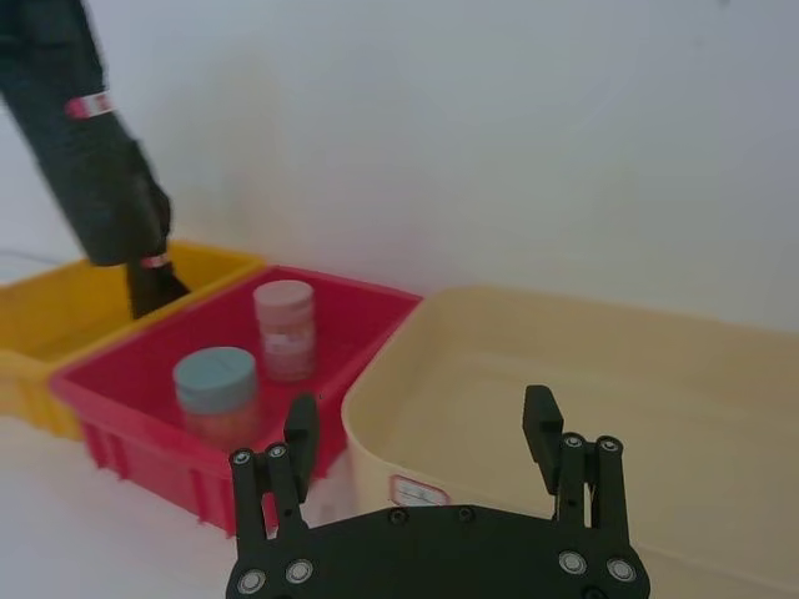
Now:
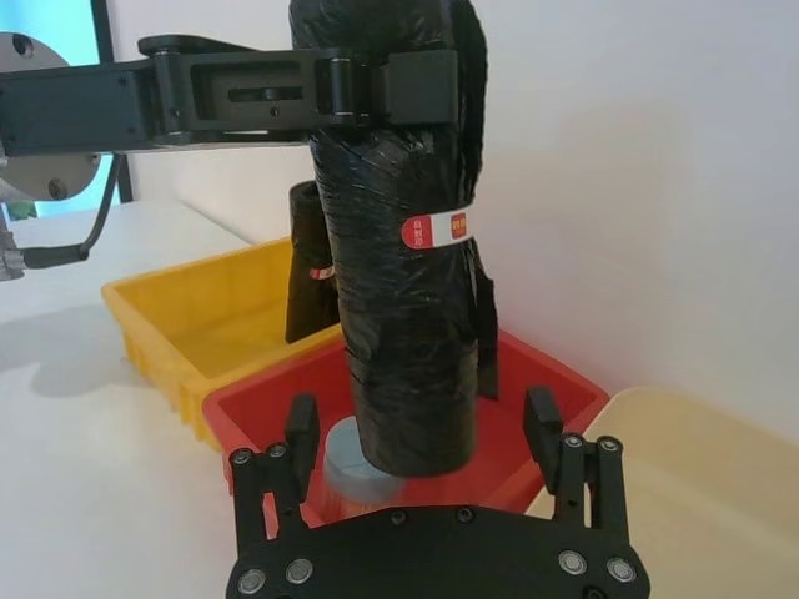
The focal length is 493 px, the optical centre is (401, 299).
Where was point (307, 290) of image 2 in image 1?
[145, 280]
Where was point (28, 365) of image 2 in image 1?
out of view
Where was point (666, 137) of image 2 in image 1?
[411, 82]
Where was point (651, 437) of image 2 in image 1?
[469, 327]
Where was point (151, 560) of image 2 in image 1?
[24, 542]
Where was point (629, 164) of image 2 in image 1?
[392, 109]
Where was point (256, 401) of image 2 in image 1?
[108, 373]
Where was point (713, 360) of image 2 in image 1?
[495, 250]
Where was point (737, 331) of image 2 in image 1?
[503, 222]
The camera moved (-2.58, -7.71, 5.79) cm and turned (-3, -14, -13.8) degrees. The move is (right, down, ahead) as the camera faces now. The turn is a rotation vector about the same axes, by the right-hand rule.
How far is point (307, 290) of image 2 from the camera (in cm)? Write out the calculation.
Match in image 1: (145, 280)
Lens distortion: small
Without the rotation = (145, 280) rotated by (3, 14, 13.8) degrees = (295, 215)
Disparity in y = 215 - 290 = -75 px
Pixels from centre = 215 - 299 = -84 px
Depth = (focal length * move down - pixels from centre * move ahead) / disparity = (493 * (-7.71) - (-84) * 5.79) / (-75) = (-3801.03 - (-486.36)) / (-75) = -3314.67 / (-75) = 44.2 cm
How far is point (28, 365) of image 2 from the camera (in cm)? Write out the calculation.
Match in image 1: out of view, so can't triangulate
Depth ≈ 42.1 cm
